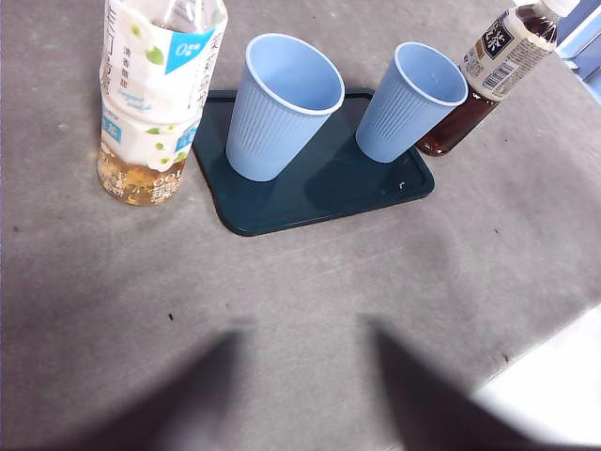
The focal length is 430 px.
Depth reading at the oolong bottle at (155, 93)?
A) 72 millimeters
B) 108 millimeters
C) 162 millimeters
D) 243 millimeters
D) 243 millimeters
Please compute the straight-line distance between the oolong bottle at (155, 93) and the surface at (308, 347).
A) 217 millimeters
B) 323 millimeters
A) 217 millimeters
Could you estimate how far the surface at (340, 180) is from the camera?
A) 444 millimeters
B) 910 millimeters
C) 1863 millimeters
A) 444 millimeters
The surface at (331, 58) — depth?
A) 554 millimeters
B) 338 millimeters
A) 554 millimeters
